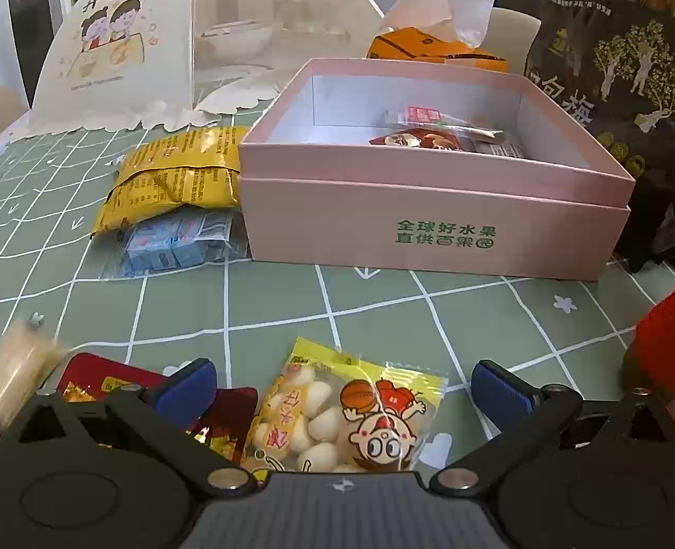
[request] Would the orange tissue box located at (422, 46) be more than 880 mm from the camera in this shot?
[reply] no
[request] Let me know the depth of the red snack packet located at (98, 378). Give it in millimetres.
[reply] about 140 mm
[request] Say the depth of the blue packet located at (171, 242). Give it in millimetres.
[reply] about 196 mm
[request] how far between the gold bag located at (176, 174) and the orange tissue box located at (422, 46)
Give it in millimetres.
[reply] about 304 mm
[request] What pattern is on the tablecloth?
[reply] It has white grid lines on a green background, with small white flowers and other little shapes.
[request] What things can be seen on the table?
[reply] An open pink box, several snack packets, a black bag and a cream cover
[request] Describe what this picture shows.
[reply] A gripper is positioned over a table where a clear and yellow snack packet with a cartoon character lies in front of an open pink box, with other packets around it.
